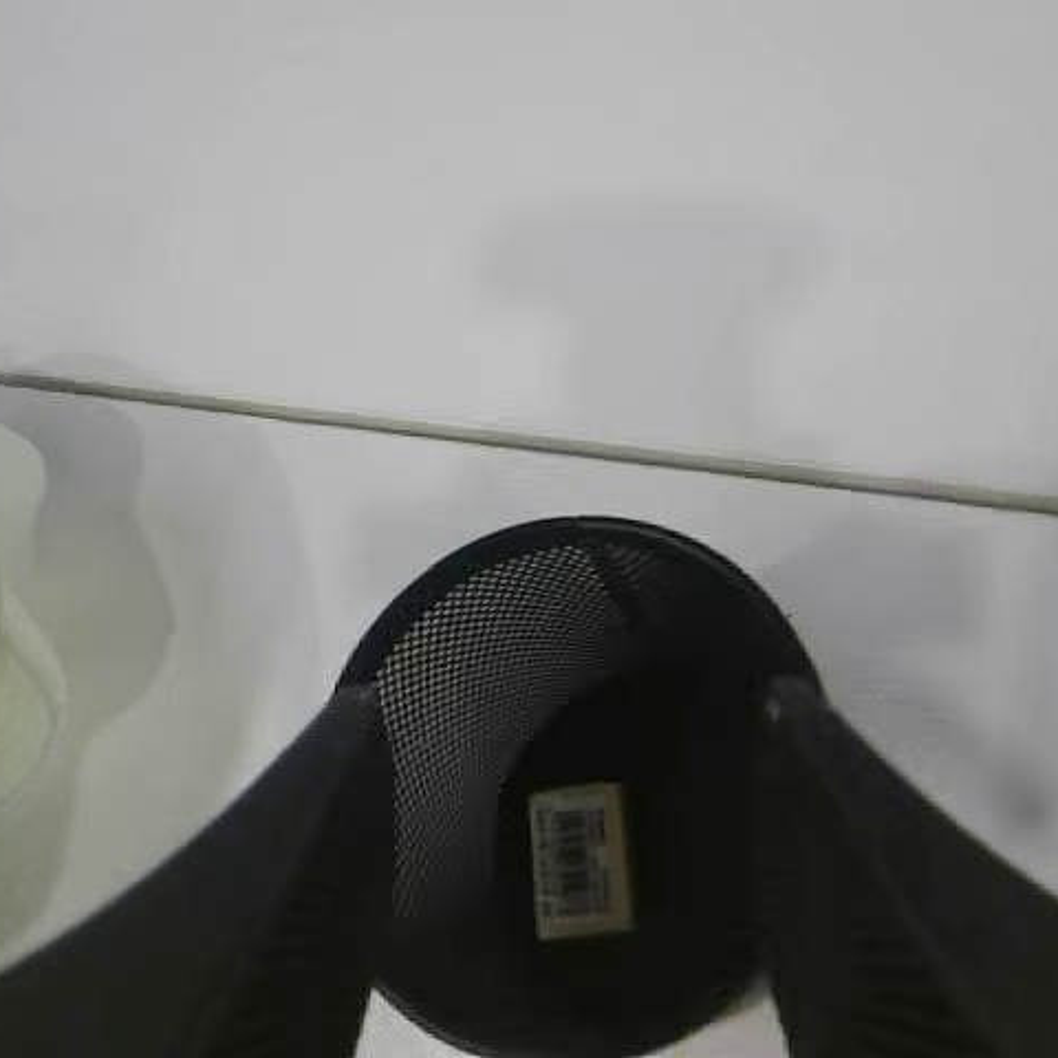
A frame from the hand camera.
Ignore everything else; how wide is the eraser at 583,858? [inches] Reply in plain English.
From the image, the width of the eraser at 583,858 is estimated at 0.9 inches.

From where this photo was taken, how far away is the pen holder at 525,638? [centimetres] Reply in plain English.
The camera is separated from the pen holder at 525,638 by 22.1 centimetres.

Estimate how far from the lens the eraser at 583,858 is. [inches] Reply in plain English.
The eraser at 583,858 appears at a camera distance of 9.8 inches.

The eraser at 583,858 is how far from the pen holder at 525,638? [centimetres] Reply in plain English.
The straight-line distance between the pen holder at 525,638 and the eraser at 583,858 is 6.3 centimetres.

